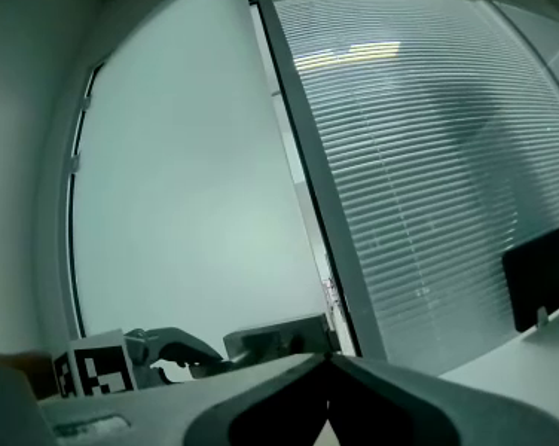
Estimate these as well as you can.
| farther from camera (the spot at [364, 266] vs the spot at [309, 60]) | The spot at [309, 60] |
| the spot at [344, 249] vs the spot at [161, 260] closest | The spot at [344, 249] |
| the spot at [231, 284] z-depth | 22.4 inches |
| sensor-to-spot at [292, 82] distance | 25.6 inches |
| the spot at [373, 70] range from camera | 24.4 inches |
| distance the spot at [231, 284] to the spot at [364, 266] | 13.4 inches |
